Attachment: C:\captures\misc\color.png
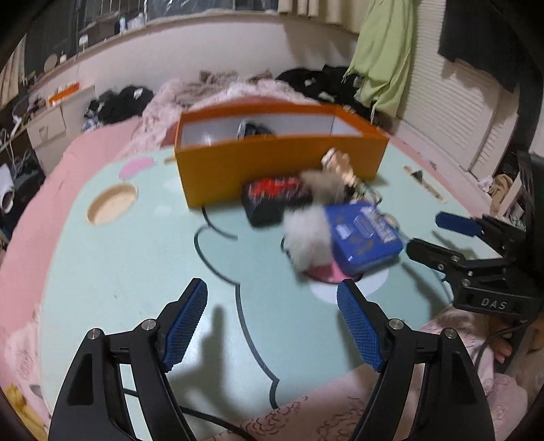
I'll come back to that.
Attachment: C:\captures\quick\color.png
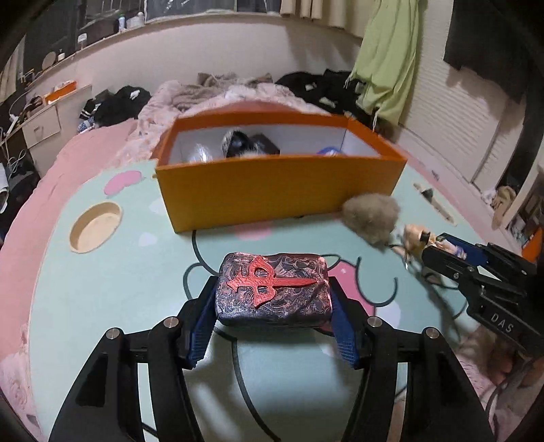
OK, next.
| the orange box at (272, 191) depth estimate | 166 mm |
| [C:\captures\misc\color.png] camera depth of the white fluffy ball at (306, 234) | 129 mm |
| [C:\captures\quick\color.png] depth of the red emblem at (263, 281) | 103 mm |
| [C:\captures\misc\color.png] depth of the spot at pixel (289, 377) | 99 mm |
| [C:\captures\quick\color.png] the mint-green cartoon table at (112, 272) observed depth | 141 mm |
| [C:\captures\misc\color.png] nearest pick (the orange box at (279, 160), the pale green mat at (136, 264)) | the pale green mat |
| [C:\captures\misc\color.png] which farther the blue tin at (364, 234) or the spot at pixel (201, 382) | the blue tin at (364, 234) |
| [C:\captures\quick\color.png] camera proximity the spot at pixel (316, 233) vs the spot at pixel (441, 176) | the spot at pixel (316, 233) |
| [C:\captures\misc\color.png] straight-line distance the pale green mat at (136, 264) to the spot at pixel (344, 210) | 178 mm |
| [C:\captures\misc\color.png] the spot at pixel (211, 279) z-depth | 140 mm |
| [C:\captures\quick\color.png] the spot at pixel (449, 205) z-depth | 251 mm |
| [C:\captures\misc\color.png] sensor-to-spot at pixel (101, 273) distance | 129 mm |
